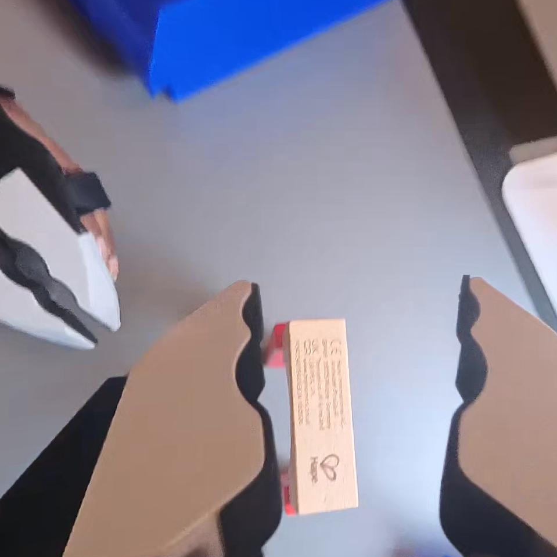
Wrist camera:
The point at (533,351) has a depth from the camera of 9 cm.
For the point at (52,269) versus the point at (537,428), closer to the camera is the point at (537,428).
A string stretched from the point at (60,337) to the point at (147,4) would measure 30 cm.
The 3D distance between the point at (537,428) and the point at (280,270) comes to 30 cm.
